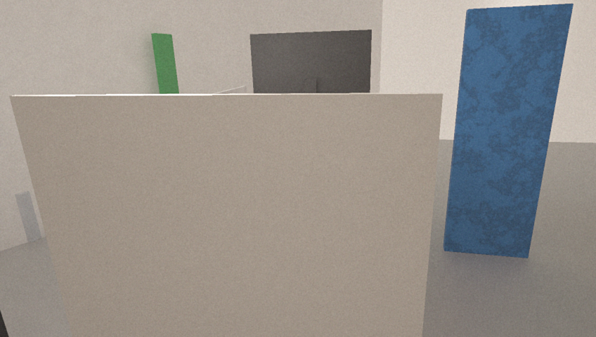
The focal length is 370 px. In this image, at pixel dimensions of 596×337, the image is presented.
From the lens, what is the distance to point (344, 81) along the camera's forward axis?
6.147ft

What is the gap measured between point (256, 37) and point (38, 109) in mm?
1143

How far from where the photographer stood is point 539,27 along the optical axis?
199.4 centimetres

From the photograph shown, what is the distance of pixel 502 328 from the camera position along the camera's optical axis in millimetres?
1797

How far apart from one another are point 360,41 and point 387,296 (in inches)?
51.98

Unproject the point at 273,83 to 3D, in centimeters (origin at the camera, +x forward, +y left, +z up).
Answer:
(192.1, 12.7, 44.2)

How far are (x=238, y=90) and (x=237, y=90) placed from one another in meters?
0.012

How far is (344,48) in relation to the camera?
182.7 cm

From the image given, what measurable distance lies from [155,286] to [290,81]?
1225 millimetres

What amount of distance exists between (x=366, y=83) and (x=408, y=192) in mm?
1184

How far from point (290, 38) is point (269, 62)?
0.515ft

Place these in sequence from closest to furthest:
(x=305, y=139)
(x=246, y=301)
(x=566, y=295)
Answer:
1. (x=305, y=139)
2. (x=246, y=301)
3. (x=566, y=295)

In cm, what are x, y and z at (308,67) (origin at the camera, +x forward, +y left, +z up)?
(187.5, -5.5, 51.4)

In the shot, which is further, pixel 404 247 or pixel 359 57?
pixel 359 57

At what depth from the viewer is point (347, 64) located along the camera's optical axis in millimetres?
1848

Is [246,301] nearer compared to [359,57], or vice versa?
[246,301]

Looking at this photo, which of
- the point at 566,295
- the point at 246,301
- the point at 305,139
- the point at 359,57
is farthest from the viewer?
the point at 566,295

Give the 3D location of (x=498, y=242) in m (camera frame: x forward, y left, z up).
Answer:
(2.396, -1.306, -0.483)

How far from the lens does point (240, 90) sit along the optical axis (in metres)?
2.399

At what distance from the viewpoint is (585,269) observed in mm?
2245
